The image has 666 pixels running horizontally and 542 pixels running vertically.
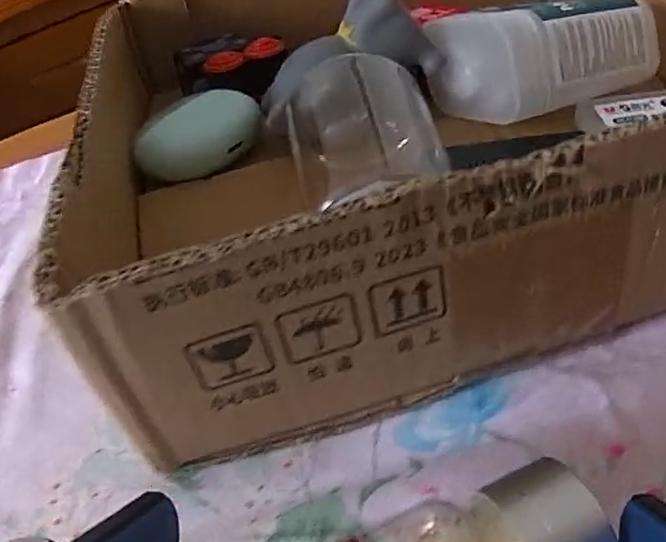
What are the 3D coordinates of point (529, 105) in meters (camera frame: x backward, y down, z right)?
(-0.250, -0.063, 0.072)

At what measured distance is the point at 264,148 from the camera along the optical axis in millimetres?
298

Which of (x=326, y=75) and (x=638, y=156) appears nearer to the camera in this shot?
(x=638, y=156)

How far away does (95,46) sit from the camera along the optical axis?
289mm

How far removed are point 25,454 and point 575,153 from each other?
198mm

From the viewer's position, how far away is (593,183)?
6.63 inches

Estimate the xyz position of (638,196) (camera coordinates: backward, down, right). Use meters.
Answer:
(-0.174, -0.021, 0.081)

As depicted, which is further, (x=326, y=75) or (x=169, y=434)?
(x=326, y=75)

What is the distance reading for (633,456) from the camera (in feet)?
0.595

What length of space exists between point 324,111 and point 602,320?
0.110 metres

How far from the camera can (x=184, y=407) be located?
7.21 inches

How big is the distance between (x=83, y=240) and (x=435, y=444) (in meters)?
0.117

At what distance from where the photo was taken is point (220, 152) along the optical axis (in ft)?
0.929

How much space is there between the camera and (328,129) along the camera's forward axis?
21.7 cm

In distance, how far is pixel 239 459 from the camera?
0.203 m

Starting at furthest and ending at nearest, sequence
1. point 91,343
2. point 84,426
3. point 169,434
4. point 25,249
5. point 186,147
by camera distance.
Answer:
point 25,249 → point 186,147 → point 84,426 → point 169,434 → point 91,343

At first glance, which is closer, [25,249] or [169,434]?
[169,434]

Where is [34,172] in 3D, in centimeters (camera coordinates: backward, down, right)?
(-36.0, -5.6, -16.5)

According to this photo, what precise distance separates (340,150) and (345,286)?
0.180ft

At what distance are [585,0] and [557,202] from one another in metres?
0.134

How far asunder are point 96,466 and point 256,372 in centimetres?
7.4

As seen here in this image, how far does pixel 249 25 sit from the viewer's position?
0.360 metres

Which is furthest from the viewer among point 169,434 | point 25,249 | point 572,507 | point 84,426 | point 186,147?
point 25,249
